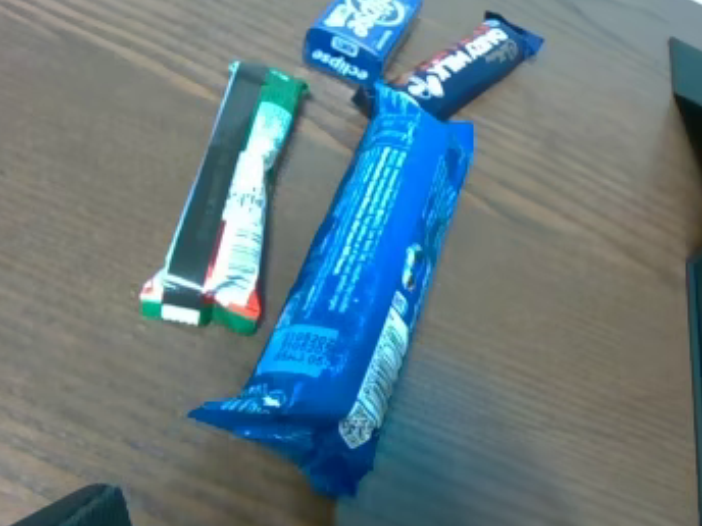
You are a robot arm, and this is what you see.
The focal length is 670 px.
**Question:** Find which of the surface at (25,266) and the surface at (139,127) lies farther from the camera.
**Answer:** The surface at (139,127)

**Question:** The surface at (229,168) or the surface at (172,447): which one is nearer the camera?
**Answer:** The surface at (172,447)

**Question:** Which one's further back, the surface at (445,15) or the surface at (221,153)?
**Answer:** The surface at (445,15)

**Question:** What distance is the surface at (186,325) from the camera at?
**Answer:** ~0.236 m

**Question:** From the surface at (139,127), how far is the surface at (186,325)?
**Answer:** ~0.097 m

